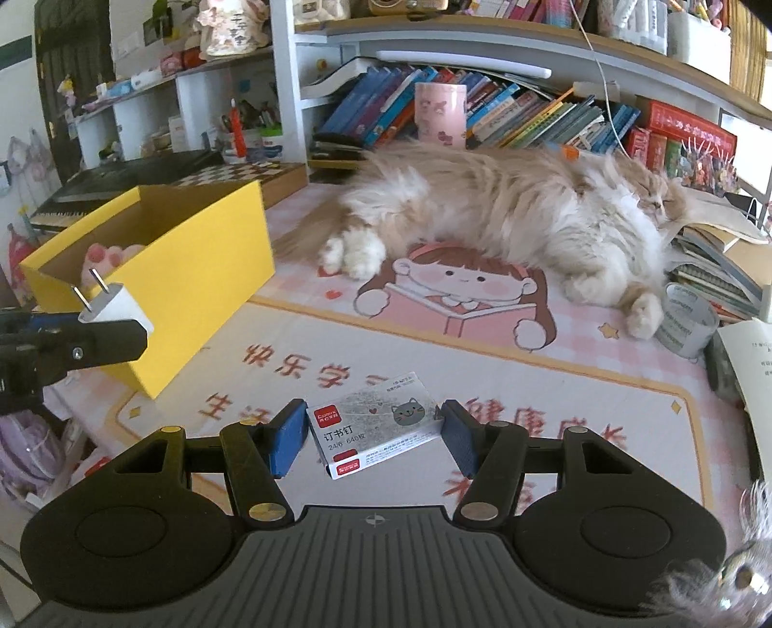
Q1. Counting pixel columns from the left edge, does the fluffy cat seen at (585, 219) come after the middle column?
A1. yes

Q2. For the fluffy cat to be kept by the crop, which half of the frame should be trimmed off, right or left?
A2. left

